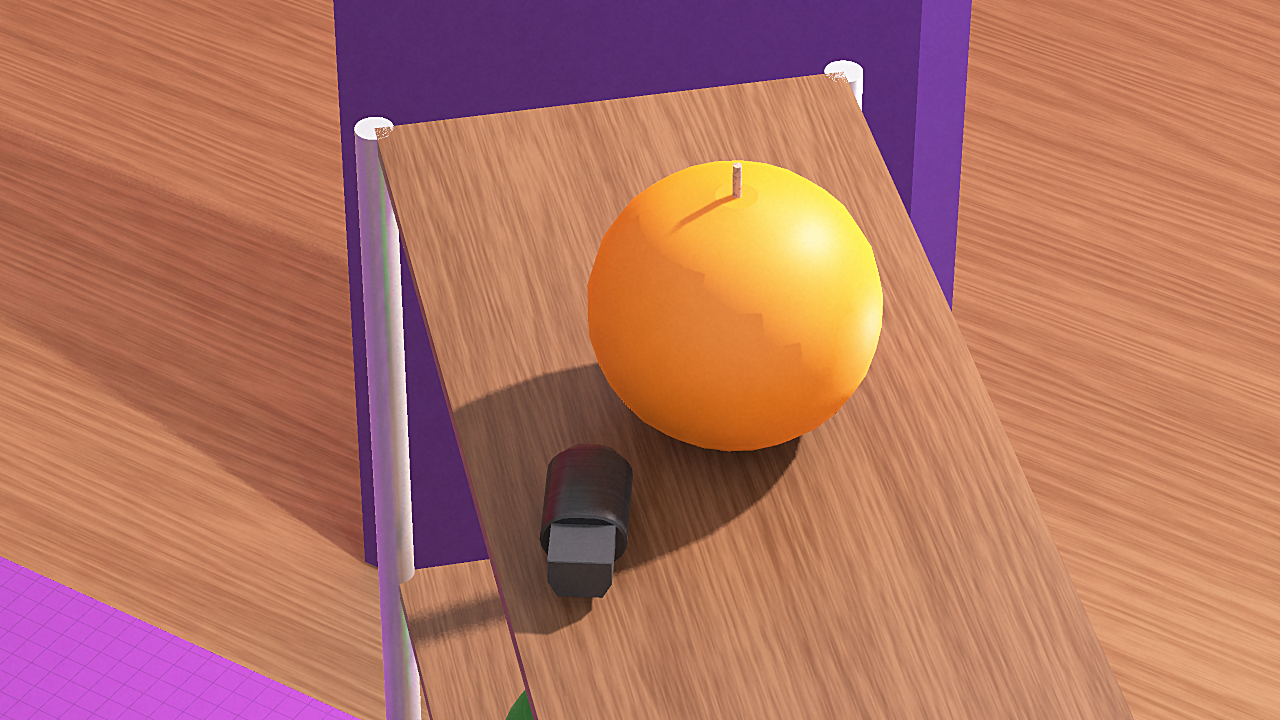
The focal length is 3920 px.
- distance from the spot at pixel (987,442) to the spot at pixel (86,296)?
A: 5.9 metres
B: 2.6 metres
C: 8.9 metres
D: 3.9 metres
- B
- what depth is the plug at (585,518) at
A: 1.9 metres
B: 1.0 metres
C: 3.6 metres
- B
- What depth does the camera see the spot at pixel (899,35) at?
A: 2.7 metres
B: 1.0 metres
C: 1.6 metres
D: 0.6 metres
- A
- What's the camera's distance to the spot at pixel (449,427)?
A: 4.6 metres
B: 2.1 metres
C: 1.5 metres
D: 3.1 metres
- D
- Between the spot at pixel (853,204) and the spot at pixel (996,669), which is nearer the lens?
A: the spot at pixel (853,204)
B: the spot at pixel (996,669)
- B
